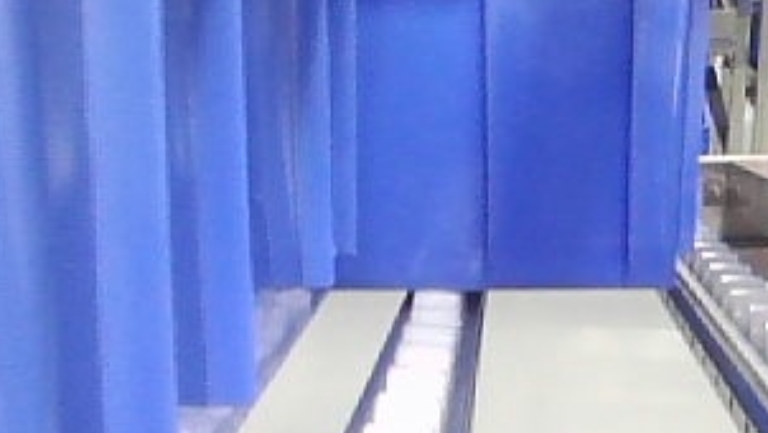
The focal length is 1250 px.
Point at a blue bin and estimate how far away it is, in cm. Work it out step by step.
Location: (527, 151)
Edge pixels: (359, 90), (702, 105)
Apparent span = √((702 − 359)² + (105 − 90)²) = 343 px
Real span ≈ 16.0 cm
Distance = focal length × real span ÷ apparent span = 1250 × 16.0 ÷ 343 = 58.3 cm
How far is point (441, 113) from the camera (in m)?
0.583
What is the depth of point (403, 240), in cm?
60.3
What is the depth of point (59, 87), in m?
0.193
